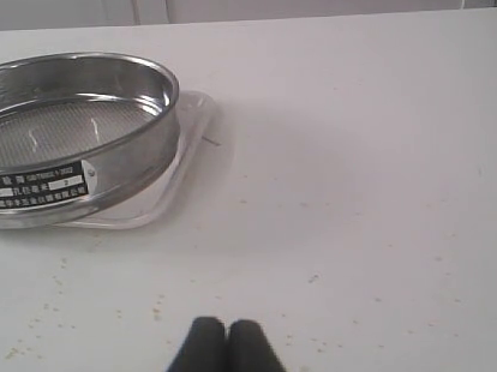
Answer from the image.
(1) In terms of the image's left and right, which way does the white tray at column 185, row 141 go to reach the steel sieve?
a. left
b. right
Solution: a.
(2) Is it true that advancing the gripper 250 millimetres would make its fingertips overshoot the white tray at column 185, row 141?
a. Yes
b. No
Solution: b.
